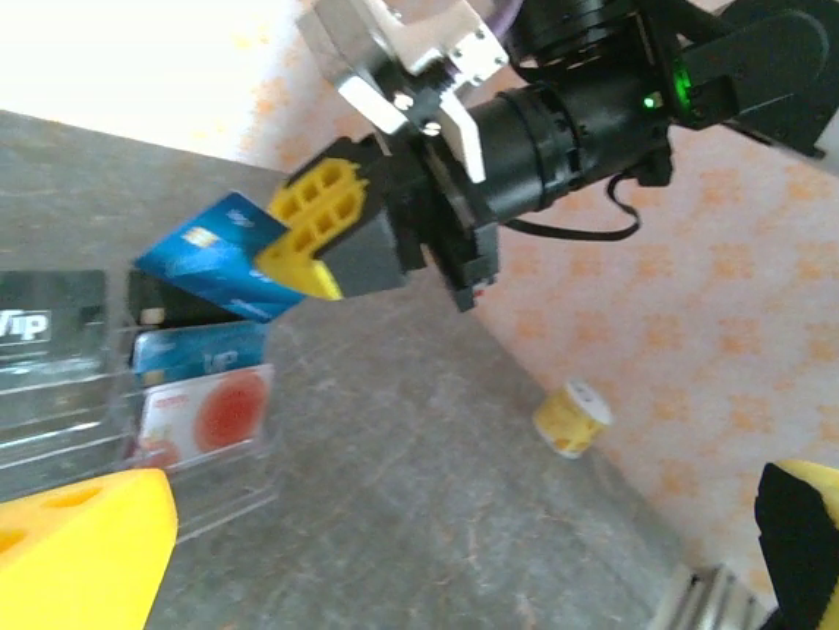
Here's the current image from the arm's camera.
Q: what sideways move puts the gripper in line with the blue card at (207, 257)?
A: 11.0 cm left
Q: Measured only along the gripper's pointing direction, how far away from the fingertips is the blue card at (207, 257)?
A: 15.0 cm
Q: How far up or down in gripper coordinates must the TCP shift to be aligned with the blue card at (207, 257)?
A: 2.4 cm down
